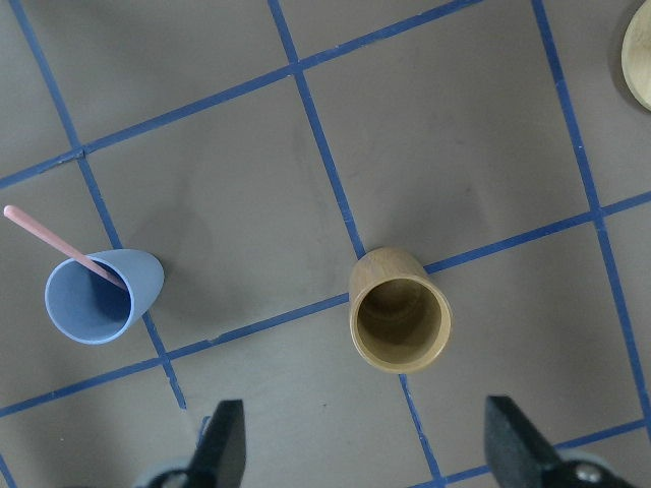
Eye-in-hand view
[request] Please tell me the depth of the spot at x=367, y=467 as seen from the camera. Use cm. Format: JSON
[reply] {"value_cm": 53.7}
[request] Give the depth of the spot at x=279, y=90 relative to the camera. Use cm. Format: JSON
[reply] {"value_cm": 46.8}
[request] how far away is the spot at x=270, y=162 from the camera in this shot
Use cm. Format: JSON
[reply] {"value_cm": 48.1}
[request] What's the straight distance from the spot at x=279, y=90 over to the spot at x=270, y=162? Use cm. Format: JSON
[reply] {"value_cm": 7.0}
[request] How far away does the spot at x=262, y=286 sit from the point where this was shot? Use cm. Format: JSON
[reply] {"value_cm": 50.5}
